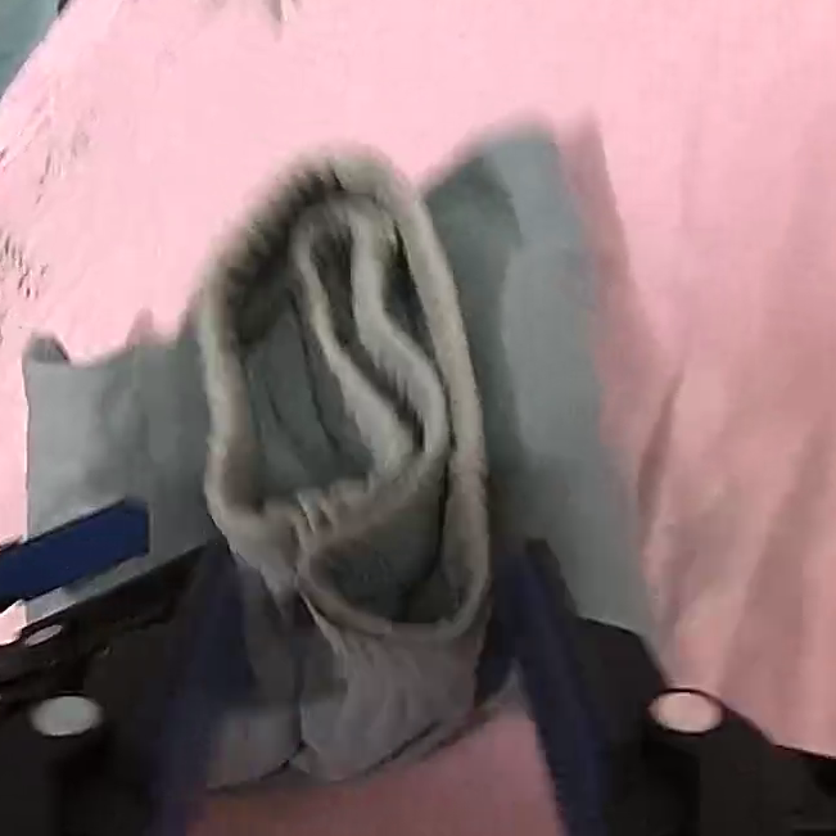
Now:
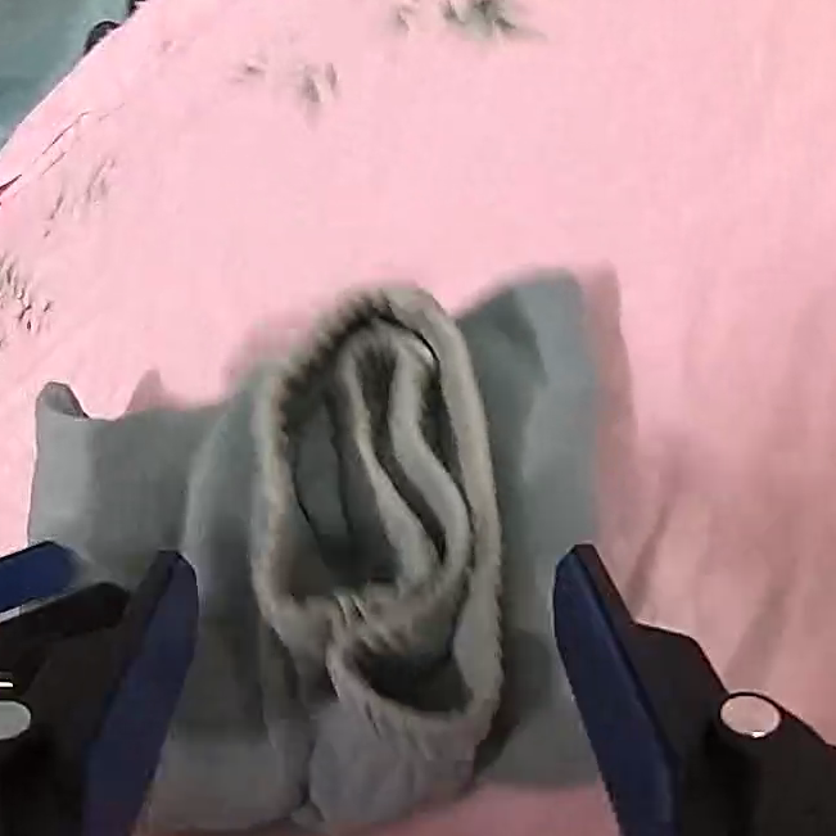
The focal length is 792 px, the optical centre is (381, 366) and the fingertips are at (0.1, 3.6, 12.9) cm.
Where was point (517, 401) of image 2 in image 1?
[492, 267]
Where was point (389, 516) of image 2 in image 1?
[356, 406]
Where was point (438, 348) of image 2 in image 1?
[398, 217]
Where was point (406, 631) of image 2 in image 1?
[381, 531]
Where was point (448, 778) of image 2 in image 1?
[446, 704]
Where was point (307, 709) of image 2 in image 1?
[289, 635]
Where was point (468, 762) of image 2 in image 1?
[467, 683]
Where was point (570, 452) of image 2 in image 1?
[559, 317]
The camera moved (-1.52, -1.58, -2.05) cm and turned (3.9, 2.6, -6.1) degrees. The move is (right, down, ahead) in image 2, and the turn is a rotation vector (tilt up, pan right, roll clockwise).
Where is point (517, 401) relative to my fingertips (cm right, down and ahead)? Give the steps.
Match in image 1: (492, 267)
Lens distortion: small
With the camera's turn undone = (492, 267) rotated by (-3.9, -2.6, 6.1) degrees = (462, 332)
Parallax in y = 332 - 401 = -69 px
Pixels from centre = 332 - 366 = -34 px
Depth = (focal length * move down - pixels from centre * move ahead) / parallax = (792 * (-1.58) - (-34) * (-2.05)) / (-69) = (-1251.36 - 69.7) / (-69) = -1321.06 / (-69) = 19.1 cm
Right of the camera = (x - centre x) * depth / focal length = (517 - 381) * 19.1 / 792 = 3.3 cm
Down from the camera = (y - centre y) * depth / focal length = (401 - 366) * 19.1 / 792 = 0.8 cm
From the fingertips = (right, down, depth) - fingertips = (3.3, 0.8, 19.1) - (0.1, 3.6, 12.9) = (3.2, -2.8, 6.2) cm
Between the fingers? no
